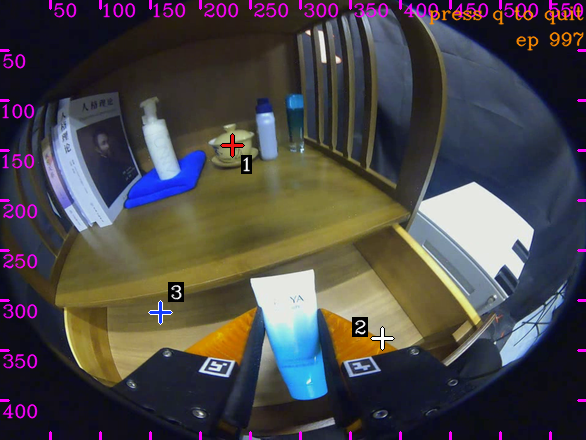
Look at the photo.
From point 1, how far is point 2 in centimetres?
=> ~40.0 cm
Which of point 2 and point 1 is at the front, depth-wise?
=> point 2
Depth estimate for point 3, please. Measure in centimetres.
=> ~21.9 cm
